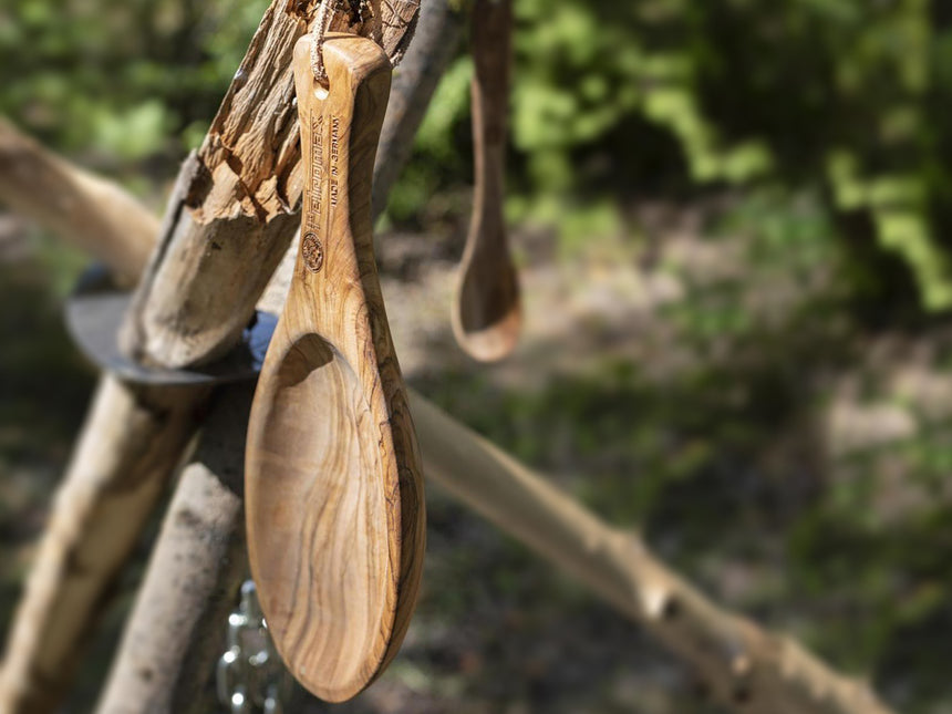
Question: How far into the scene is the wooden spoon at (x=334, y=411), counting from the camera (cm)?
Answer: Somewhere near 42.7 cm.

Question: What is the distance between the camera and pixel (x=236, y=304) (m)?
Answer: Looks like 0.493 m.

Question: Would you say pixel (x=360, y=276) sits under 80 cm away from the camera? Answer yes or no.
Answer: yes

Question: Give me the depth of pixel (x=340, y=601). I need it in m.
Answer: 0.435 m.

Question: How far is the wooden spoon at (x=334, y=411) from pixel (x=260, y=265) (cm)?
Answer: Estimated: 7.1 cm.

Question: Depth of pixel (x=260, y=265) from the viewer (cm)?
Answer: Roughly 47.8 cm from the viewpoint.

